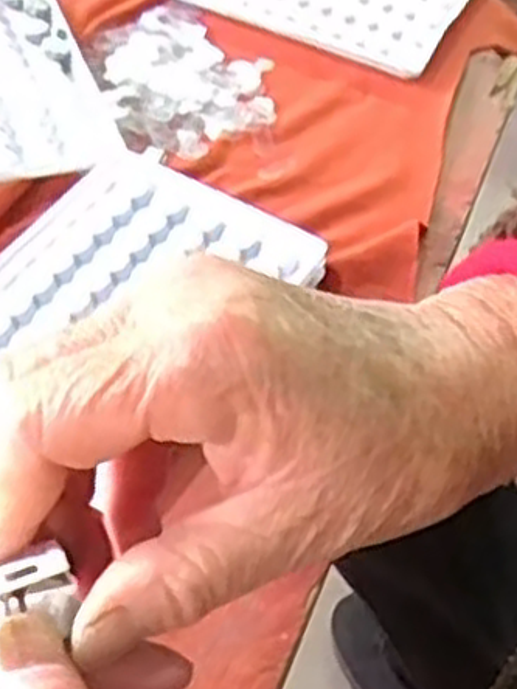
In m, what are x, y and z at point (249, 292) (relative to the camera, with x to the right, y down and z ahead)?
(-0.002, -0.010, 0.220)

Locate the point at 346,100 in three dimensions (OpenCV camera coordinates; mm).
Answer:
(39, -103, 468)

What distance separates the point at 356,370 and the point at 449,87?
286 millimetres

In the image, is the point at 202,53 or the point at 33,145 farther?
the point at 202,53

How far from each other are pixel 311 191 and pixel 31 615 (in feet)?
0.842

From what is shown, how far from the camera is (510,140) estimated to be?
4.053 ft

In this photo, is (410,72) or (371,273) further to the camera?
(410,72)

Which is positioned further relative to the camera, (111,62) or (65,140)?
(111,62)

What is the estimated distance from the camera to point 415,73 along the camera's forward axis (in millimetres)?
477

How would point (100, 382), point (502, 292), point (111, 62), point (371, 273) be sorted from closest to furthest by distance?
point (100, 382) < point (502, 292) < point (371, 273) < point (111, 62)

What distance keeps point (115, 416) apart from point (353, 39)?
0.322 m

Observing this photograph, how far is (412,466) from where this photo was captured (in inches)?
8.94

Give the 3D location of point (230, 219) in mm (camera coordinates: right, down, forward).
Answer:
(-10, -45, 396)

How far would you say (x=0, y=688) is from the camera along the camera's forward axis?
0.197 metres

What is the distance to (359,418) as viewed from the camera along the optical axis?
0.720 feet

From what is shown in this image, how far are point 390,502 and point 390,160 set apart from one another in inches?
9.51

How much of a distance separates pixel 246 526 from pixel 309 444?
0.023 m

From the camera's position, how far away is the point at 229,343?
0.211 meters

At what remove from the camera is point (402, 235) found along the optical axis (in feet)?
1.319

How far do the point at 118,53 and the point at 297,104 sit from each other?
0.265ft

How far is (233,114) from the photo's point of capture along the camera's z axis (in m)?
0.457

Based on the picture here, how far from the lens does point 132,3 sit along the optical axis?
0.500 m

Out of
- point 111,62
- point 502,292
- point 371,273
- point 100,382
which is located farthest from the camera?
point 111,62
